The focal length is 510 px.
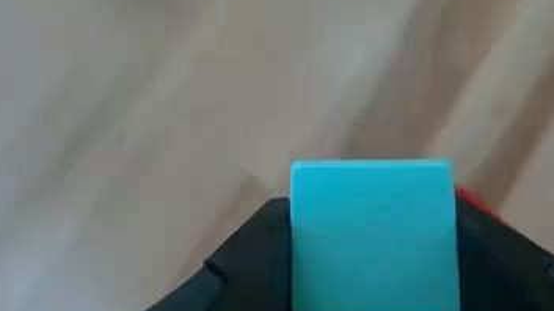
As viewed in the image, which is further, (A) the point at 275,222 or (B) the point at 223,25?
(B) the point at 223,25

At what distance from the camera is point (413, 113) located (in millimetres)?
213

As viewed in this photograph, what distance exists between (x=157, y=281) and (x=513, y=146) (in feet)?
0.528

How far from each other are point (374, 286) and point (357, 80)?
13.2cm

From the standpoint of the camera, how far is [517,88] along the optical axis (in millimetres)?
222

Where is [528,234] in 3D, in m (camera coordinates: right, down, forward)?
(0.113, 0.036, 0.220)

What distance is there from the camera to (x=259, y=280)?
0.072m

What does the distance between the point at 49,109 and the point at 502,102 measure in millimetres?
186

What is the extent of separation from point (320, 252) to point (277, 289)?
0.58 inches

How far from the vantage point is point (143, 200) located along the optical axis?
194 millimetres

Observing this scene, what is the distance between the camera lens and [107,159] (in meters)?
0.193

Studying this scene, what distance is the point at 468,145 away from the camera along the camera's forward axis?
0.217 metres

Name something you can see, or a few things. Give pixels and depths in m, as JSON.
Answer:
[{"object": "mint-teal cube", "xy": [372, 244], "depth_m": 0.092}]

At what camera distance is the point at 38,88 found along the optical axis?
0.621 ft

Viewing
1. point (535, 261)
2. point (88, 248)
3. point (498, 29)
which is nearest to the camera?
point (535, 261)

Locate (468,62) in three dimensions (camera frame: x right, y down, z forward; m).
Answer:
(0.085, -0.041, 0.218)

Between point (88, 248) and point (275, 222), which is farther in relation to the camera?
point (88, 248)

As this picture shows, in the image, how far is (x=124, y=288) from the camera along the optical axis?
192mm
